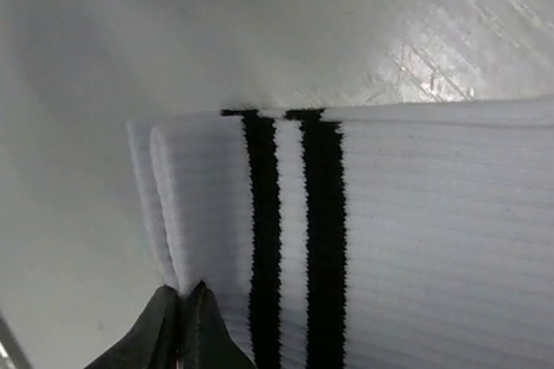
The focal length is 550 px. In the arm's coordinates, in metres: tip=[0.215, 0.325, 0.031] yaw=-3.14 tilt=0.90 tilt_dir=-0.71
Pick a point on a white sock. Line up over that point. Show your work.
White sock: at (427, 251)
Spot straight below the gripper: (232, 279)
Offset right in the image ≈ 0.056 m
Offset up in the image ≈ 0.024 m
Image right, in the arm's axes = (cos(yaw), sin(yaw)) = (cos(-3.14), sin(-3.14)) = (-1.000, -0.002)
Image up, in the arm's axes = (-sin(yaw), cos(yaw)) = (0.002, -1.000)
Move = offset right × image right + offset up × image up = 0.056 × (-1.000, -0.002) + 0.024 × (0.002, -1.000) = (-0.056, -0.024) m
New position = tip + move = (0.215, 0.325) + (-0.056, -0.024) = (0.159, 0.301) m
Distance to move = √((-0.056)² + (-0.024)²) = 0.061 m
Lined up already (within 0.02 m)? 0.061 ≥ 0.02, so no
